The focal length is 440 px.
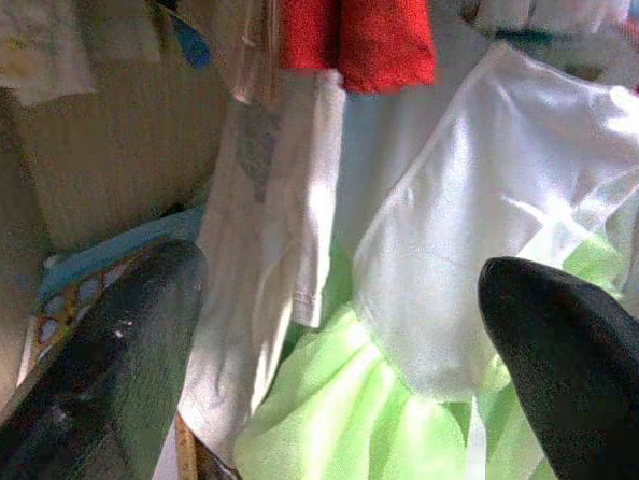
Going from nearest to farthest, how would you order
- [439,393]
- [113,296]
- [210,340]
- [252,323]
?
[113,296] < [439,393] < [252,323] < [210,340]

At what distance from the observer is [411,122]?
34.5cm

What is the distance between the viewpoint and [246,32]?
0.488ft

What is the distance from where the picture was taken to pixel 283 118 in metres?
0.278

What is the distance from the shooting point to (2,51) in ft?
1.095

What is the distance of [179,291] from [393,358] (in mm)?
285

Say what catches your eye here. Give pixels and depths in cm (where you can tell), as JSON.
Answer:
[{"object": "white shirt", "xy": [474, 263]}, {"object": "green garment", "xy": [356, 434], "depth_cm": 32.4}]

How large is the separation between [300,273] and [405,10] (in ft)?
0.562

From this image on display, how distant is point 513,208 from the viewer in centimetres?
28.1

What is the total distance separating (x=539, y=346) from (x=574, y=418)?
0.53 inches

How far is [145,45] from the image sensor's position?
0.497 m

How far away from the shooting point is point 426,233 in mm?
331

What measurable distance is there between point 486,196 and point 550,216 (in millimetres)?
46

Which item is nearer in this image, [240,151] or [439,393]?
[439,393]

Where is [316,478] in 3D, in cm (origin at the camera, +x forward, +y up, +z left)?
(31.2, -17.0, 0.2)

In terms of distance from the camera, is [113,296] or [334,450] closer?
[113,296]

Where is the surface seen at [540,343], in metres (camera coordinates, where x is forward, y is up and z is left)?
(0.080, -0.019, -0.040)

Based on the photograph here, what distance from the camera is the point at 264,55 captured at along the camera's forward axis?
0.494 ft
